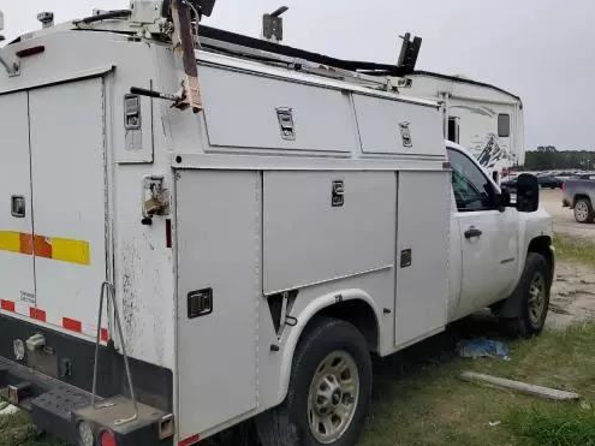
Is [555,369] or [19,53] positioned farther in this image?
[555,369]

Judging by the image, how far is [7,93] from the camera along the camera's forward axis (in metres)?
3.58

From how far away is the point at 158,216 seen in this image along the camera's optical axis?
2856mm

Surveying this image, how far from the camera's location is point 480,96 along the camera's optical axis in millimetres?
14639

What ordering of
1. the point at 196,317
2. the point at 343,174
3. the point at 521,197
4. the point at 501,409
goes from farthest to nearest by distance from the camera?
1. the point at 521,197
2. the point at 501,409
3. the point at 343,174
4. the point at 196,317

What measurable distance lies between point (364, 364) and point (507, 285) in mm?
2654

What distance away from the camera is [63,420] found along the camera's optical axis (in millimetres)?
2930

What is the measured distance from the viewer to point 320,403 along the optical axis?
385 centimetres

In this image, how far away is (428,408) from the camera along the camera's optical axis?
486 cm

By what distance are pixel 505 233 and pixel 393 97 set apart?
218 cm

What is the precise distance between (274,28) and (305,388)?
3137 mm

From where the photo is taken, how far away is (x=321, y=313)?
12.9 feet

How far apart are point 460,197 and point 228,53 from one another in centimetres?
265

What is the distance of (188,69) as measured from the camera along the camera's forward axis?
9.38 ft

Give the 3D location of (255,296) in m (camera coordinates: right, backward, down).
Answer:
(-0.22, -3.26, 0.38)

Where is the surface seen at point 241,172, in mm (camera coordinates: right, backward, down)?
(-283, -3147, -252)

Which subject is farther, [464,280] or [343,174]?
[464,280]

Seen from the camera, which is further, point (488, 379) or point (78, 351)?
point (488, 379)

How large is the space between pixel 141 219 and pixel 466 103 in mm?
12536

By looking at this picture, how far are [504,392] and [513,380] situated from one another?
0.35 meters

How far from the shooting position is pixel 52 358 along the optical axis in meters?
3.47

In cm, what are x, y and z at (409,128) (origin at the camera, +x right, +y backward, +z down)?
(81, -466, -69)

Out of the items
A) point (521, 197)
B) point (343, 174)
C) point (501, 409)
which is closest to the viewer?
point (343, 174)
